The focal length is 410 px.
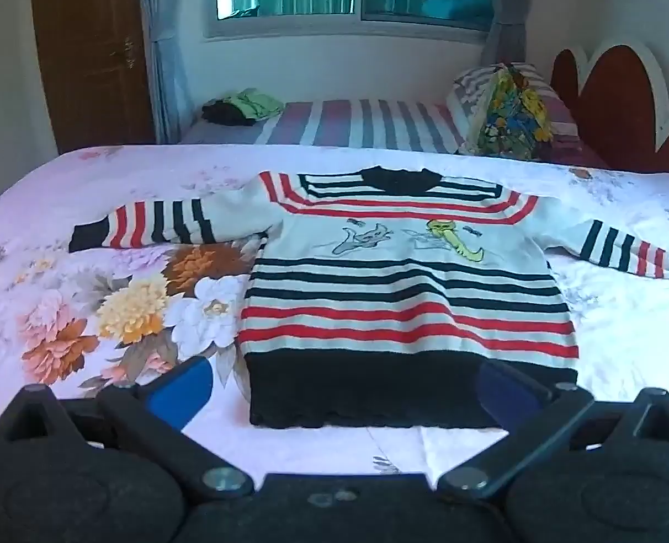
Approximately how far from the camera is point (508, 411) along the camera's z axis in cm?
10.9

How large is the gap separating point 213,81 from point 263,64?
30.5cm

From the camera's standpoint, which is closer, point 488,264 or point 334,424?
point 334,424

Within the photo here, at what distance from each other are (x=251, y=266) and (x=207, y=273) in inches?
2.54

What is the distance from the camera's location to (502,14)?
169.5 cm

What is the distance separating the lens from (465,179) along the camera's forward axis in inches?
28.12

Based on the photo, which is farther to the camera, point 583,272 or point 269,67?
point 269,67

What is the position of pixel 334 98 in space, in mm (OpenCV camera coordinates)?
(-3, -934, 2090)

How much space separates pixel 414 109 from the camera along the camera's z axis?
1878 mm

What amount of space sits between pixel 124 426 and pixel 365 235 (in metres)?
0.545

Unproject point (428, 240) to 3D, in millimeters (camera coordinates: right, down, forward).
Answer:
(136, -45, 586)

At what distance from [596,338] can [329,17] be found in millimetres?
2063

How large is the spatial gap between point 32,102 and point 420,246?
9.374ft

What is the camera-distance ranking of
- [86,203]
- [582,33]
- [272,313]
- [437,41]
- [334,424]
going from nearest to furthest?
1. [334,424]
2. [272,313]
3. [86,203]
4. [582,33]
5. [437,41]

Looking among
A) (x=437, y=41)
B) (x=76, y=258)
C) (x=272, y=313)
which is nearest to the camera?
(x=272, y=313)

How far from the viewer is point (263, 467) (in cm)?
34.2

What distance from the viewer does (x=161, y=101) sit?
195.9 cm

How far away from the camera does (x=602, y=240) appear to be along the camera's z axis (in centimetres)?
53.9

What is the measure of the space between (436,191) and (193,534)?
2.291ft

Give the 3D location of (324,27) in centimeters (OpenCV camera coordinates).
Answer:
(-6.3, -129.0, 189.7)

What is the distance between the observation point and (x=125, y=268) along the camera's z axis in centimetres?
58.9

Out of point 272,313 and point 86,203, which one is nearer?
point 272,313

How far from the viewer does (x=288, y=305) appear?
19.51 inches
